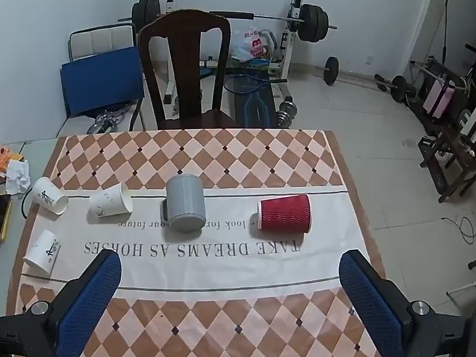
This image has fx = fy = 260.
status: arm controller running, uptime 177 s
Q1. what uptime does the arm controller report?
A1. 177 s

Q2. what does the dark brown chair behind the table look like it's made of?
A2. wood, by the look of it

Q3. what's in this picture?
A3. a table with a diamond-patterned cloth and several cups on it, with a chair and some weights behind.

Q4. What does the red ribbed paper cup @ (284, 212) measure across? In cm, please.
A4. 7.9

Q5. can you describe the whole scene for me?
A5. a table covered with a brown and cream diamond-patterned cloth has a grey ribbed mug, a red cup on its side and some white cups on it. a dark chair stands at the far side, with barbells and other gym gear on the floor behind. two dark gripper fingers show at the bottom corners.

